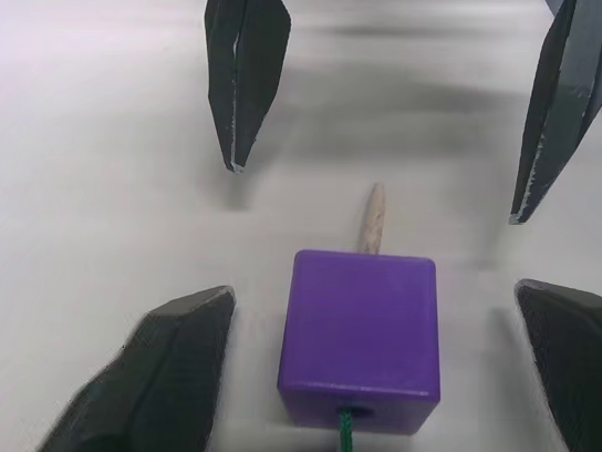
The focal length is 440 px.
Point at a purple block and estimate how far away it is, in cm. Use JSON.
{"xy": [361, 336], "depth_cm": 8.0}
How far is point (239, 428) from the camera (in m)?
0.093
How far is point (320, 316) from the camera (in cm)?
8.2
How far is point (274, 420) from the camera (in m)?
0.094
